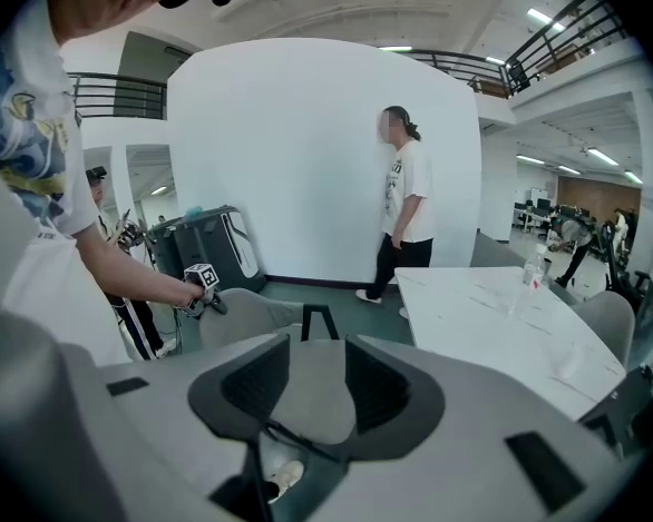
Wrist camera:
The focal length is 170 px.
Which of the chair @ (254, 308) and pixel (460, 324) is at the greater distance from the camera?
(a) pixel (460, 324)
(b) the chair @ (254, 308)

b

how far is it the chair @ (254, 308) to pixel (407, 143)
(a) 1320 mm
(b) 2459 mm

a

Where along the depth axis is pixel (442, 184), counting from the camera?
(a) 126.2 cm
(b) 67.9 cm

a

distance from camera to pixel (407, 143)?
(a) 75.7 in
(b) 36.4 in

b

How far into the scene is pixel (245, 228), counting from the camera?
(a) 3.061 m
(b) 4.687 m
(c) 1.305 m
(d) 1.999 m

d

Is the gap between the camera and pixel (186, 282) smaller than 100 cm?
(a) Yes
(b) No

a

